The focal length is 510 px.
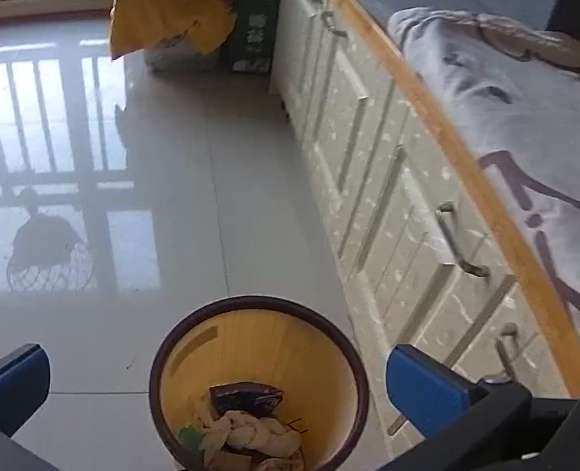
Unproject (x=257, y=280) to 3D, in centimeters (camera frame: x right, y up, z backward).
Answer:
(-6.2, -8.7, -97.7)

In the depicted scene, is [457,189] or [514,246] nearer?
[514,246]

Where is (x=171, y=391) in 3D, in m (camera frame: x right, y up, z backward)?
(-0.139, -0.189, -0.583)

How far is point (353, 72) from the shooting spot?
2.754 ft

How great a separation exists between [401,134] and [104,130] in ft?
2.811

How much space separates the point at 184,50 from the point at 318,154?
1.986 ft

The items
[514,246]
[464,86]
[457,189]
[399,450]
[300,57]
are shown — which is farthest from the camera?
[300,57]

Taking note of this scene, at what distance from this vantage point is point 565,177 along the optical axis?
0.405 meters

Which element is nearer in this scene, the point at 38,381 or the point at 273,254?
the point at 38,381

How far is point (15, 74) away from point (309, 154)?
1.002 metres

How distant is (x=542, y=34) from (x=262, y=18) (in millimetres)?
945

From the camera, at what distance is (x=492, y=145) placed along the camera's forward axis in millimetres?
427

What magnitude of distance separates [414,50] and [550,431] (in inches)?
20.60

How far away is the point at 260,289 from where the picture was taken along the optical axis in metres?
0.963

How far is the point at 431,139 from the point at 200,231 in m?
0.587

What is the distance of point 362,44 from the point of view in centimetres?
77.6

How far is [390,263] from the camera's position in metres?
0.725

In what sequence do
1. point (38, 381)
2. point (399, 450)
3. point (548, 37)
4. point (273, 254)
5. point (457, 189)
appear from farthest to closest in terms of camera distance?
point (273, 254) → point (399, 450) → point (548, 37) → point (457, 189) → point (38, 381)

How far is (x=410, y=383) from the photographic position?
0.427 ft

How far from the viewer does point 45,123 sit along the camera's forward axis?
4.050 feet

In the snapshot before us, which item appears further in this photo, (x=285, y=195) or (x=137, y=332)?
(x=285, y=195)

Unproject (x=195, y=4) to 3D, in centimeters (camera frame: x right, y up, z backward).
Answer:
(-24.3, 62.9, -126.9)

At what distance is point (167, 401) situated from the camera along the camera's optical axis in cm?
55.7
